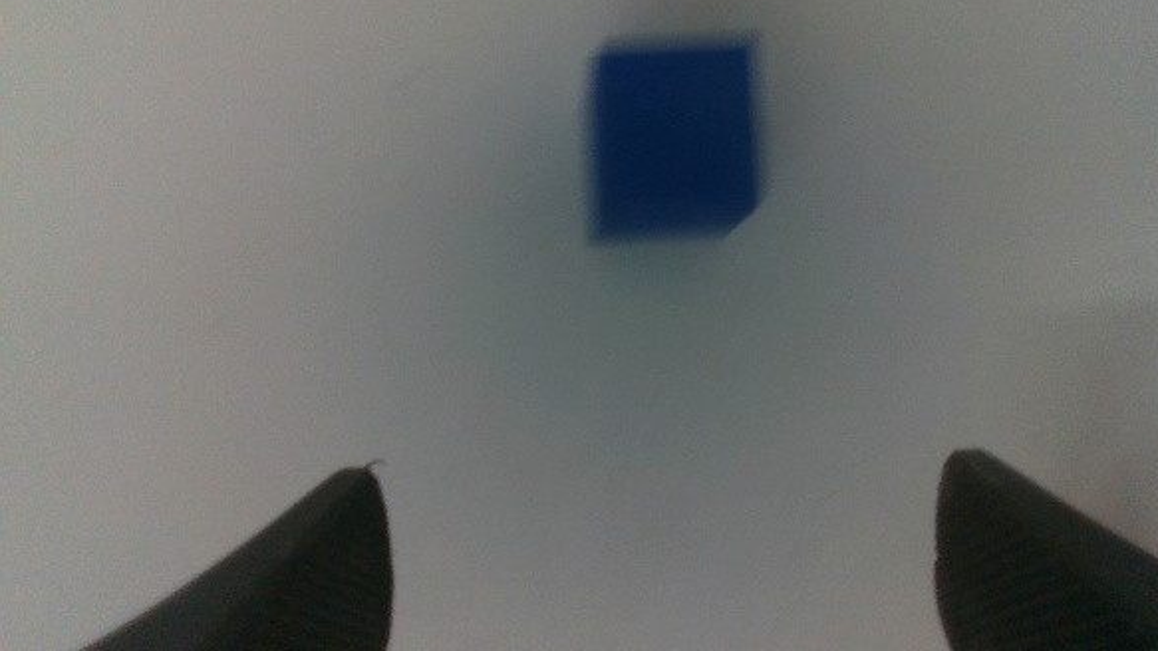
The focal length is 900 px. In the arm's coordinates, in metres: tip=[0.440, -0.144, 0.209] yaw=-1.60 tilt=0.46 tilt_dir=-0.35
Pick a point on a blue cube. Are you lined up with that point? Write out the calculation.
Blue cube: at (676, 131)
Spot straight below the gripper: (568, 425)
Error right in the picture ≈ 0.031 m
Error up in the picture ≈ 0.089 m
Picture right, in the arm's axes = (cos(yaw), sin(yaw)) = (cos(-1.60), sin(-1.60)) = (-0.029, -1.000)
Picture up, in the arm's axes = (-sin(yaw), cos(yaw)) = (1.000, -0.029)
Move = error right · picture right + error up · picture up = 0.031 · (-0.029, -1.000) + 0.089 · (1.000, -0.029) = (0.088, -0.034) m
Goal = tip + move = (0.440, -0.144) + (0.088, -0.034) = (0.528, -0.178) m
Distance to move = √(0.088² + (-0.034)²) = 0.094 m
Lined up (within 0.02 m)? 0.094 ≥ 0.02, so no
